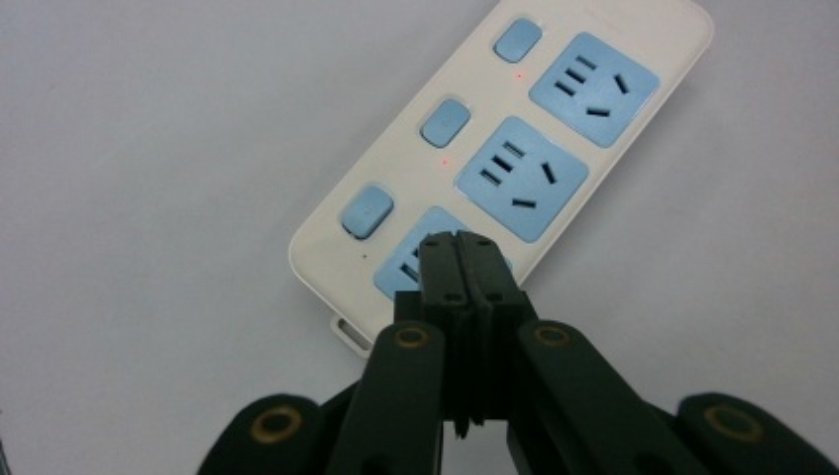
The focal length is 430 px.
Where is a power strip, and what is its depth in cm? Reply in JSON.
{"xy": [515, 139], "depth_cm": 15.0}
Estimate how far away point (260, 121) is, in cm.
19.4
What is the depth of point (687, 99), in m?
0.178
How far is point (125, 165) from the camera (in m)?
0.195
